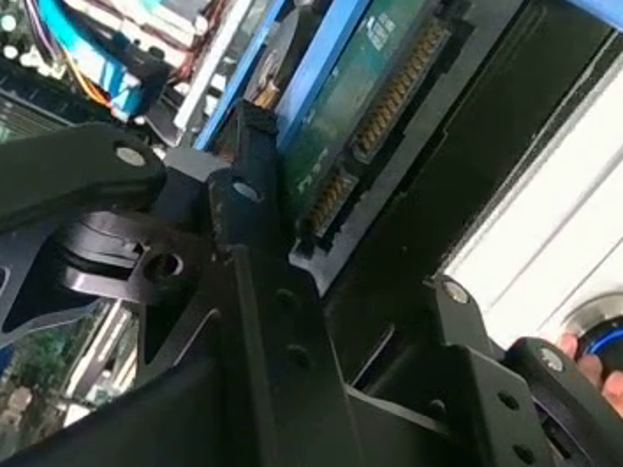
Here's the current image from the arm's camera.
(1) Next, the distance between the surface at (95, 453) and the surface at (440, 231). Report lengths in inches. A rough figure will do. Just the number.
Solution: 3
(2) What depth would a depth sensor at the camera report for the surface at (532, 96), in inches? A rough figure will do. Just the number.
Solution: 4
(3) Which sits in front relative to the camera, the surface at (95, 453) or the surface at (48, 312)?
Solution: surface at (95, 453)
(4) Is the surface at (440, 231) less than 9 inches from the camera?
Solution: yes
